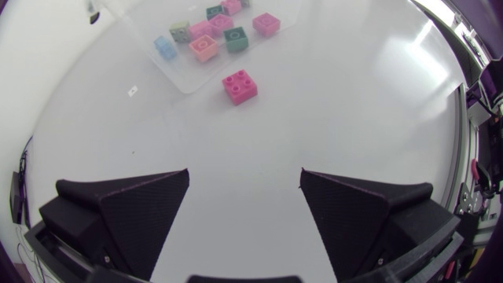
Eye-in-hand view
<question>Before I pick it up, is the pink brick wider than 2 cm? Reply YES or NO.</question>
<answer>YES</answer>
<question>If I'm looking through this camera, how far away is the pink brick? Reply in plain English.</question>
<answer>I'd estimate 20.0 cm.</answer>
